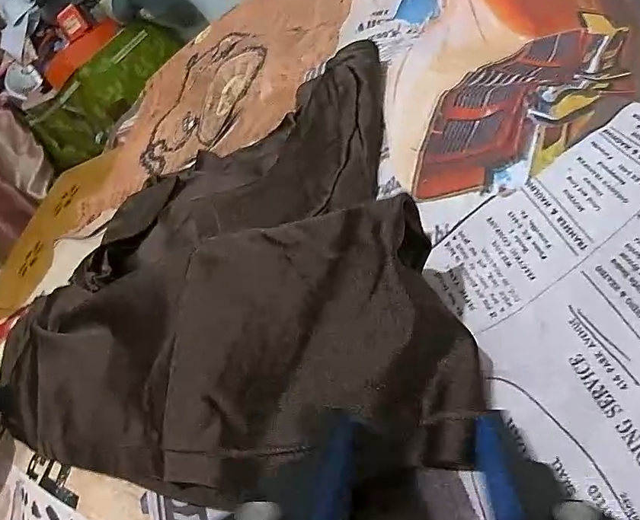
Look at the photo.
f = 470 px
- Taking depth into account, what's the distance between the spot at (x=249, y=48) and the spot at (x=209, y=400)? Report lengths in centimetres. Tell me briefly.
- I get 52.0 cm.
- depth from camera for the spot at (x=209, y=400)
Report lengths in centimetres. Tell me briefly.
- It's roughly 16.0 cm from the lens.
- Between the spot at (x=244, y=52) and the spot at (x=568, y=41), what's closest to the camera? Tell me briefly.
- The nearer one is the spot at (x=568, y=41).
